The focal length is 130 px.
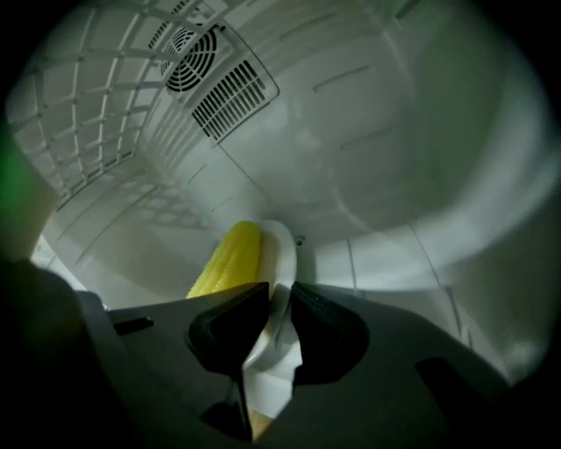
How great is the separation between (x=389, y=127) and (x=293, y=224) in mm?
155

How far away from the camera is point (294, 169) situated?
140 millimetres

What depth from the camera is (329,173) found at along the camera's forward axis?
0.132 meters

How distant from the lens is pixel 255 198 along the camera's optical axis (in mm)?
177

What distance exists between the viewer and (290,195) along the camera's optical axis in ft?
0.528

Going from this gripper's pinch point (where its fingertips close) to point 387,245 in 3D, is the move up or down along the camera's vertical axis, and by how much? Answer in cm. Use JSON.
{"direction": "up", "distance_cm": 3.2}

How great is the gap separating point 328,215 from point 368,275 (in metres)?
0.083

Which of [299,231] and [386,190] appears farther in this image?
[299,231]

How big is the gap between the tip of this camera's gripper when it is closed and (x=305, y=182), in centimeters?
11.2

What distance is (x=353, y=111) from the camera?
88 mm

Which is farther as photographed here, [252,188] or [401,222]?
[252,188]

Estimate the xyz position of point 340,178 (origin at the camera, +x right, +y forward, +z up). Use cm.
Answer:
(6.4, 13.1, 4.8)

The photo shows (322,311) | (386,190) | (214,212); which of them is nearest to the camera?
(322,311)

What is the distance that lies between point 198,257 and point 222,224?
76 millimetres

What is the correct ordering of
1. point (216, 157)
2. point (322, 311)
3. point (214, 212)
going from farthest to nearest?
point (214, 212), point (216, 157), point (322, 311)

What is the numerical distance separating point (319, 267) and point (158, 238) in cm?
23.4

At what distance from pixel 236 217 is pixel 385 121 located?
223mm

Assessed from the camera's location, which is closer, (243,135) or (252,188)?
(243,135)

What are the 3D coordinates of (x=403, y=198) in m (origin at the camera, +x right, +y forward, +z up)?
(0.131, 0.110, 0.026)

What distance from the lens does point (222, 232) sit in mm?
245

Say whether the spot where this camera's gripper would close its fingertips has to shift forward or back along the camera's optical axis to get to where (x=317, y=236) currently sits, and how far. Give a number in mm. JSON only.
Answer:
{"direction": "forward", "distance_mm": 46}

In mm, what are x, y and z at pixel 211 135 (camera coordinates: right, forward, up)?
(-83, 130, 104)

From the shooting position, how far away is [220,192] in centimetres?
18.3

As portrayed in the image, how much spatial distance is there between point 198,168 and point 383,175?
0.232 metres

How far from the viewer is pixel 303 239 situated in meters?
0.160

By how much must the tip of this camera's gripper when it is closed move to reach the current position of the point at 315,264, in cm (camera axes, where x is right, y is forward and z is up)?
(4.2, 2.3, 1.0)

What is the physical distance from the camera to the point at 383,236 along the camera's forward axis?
108 millimetres
